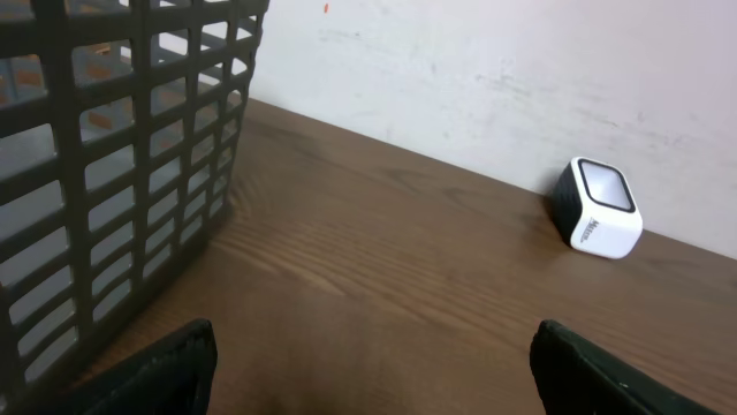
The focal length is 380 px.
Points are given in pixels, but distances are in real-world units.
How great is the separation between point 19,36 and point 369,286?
27.6 centimetres

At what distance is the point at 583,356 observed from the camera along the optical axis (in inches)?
2.91

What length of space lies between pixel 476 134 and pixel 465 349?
349 millimetres

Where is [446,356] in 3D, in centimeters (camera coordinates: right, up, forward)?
(5.9, -11.8, 29.7)

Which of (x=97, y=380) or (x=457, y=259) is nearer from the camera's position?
(x=97, y=380)

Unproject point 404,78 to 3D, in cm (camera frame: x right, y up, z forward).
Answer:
(4.7, 18.4, 53.4)

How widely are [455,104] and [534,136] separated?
0.13m

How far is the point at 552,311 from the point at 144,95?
38.5cm

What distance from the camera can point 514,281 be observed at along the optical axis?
39.7 centimetres

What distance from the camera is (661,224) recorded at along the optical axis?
0.59 metres

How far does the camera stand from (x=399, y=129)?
57.5cm

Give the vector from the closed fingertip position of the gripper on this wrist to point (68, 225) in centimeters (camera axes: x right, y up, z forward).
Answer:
(-12.0, 2.7, 5.2)

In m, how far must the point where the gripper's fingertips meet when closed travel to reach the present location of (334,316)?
0.21

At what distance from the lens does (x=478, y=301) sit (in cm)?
35.7

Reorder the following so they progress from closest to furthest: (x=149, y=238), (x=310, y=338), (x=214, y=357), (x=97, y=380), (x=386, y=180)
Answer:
(x=97, y=380) < (x=214, y=357) < (x=149, y=238) < (x=310, y=338) < (x=386, y=180)

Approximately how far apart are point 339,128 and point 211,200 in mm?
336

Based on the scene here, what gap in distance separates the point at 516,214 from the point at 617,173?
5.98 inches

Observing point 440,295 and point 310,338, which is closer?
point 310,338

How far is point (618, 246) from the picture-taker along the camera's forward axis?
0.47 m

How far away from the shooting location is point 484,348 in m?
0.31

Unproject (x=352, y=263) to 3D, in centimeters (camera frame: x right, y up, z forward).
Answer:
(-1.8, -5.2, 35.1)

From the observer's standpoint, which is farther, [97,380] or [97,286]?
[97,286]

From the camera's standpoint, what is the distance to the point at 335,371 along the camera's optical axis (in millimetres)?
260

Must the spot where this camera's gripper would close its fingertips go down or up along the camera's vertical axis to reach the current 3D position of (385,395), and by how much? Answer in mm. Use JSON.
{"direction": "down", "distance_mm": 96}

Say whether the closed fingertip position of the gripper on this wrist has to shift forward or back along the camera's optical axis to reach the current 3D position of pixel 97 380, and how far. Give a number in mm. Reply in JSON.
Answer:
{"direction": "back", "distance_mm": 32}

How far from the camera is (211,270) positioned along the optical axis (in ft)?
0.98

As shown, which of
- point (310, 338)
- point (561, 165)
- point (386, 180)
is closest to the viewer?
point (310, 338)
